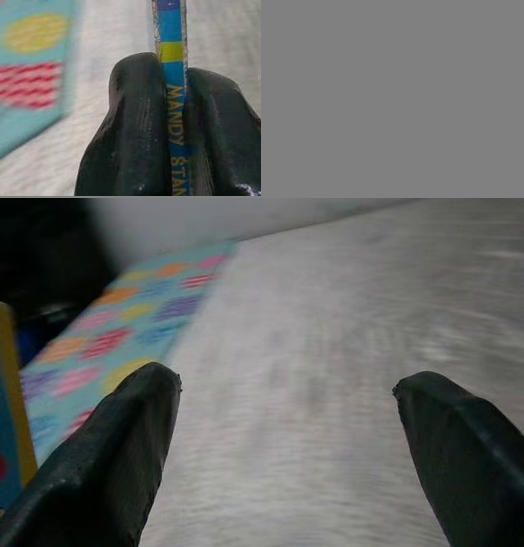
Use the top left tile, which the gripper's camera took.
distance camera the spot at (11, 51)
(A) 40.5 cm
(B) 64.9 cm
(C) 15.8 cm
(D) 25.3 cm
B
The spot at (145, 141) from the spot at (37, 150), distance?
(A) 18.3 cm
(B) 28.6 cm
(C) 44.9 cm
C
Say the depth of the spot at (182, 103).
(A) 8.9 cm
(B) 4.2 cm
A
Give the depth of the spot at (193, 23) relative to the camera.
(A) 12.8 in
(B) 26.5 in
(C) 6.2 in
B
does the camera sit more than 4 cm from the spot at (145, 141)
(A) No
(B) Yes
B
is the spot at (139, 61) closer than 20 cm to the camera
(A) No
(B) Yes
B
